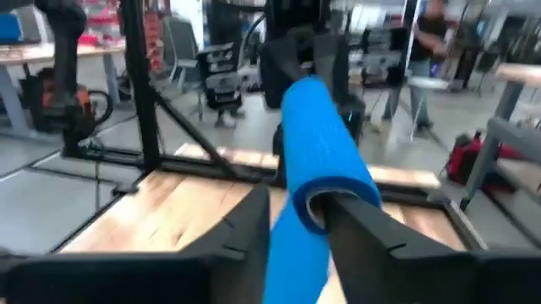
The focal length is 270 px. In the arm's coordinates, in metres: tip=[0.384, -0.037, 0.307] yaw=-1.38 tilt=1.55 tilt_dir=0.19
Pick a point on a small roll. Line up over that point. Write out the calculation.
Small roll: at (325, 165)
Going straight down, the gripper lands at: (295, 196)
Offset right in the image ≈ 0.008 m
Offset up in the image ≈ -0.009 m, ignoring height (the point only appears above the landing spot because of the viewpoint)
Image right, in the arm's axes = (cos(yaw), sin(yaw)) = (cos(-1.38), sin(-1.38)) = (0.190, -0.982)
Image up, in the arm's axes = (-sin(yaw), cos(yaw)) = (0.982, 0.190)
Move = offset right × image right + offset up × image up = 0.008 × (0.190, -0.982) + (-0.009) × (0.982, 0.190) = (-0.007, -0.010) m
New position = tip + move = (0.384, -0.037) + (-0.007, -0.010) = (0.377, -0.047) m
Length of the move = √((-0.007)² + (-0.010)²) = 0.012 m
Lined up to begin with (within 0.02 m)? 0.012 < 0.02, so yes
